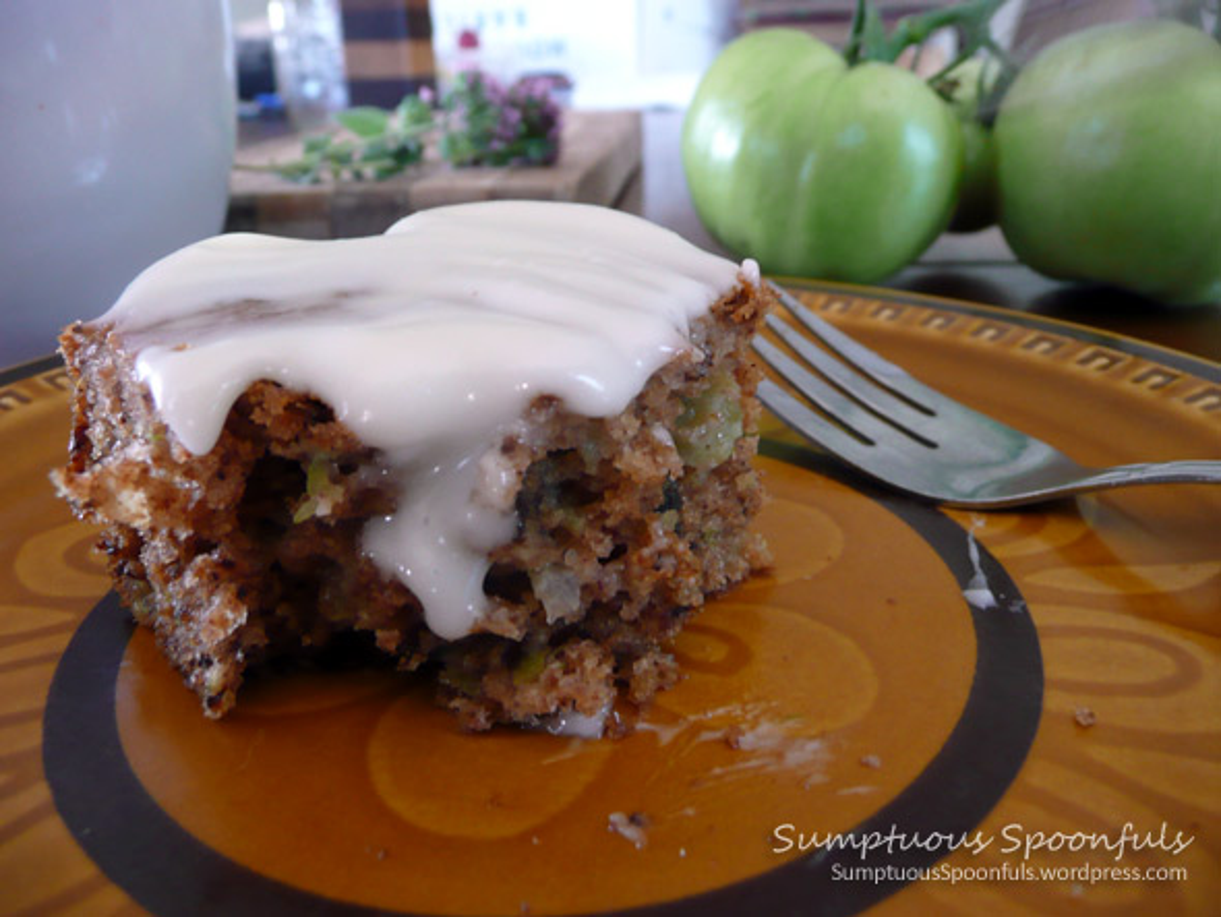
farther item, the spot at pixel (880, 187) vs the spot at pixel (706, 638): spot at pixel (880, 187)
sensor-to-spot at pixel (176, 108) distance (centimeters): 34.2
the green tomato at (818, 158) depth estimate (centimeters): 35.6
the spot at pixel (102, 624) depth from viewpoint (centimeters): 23.1
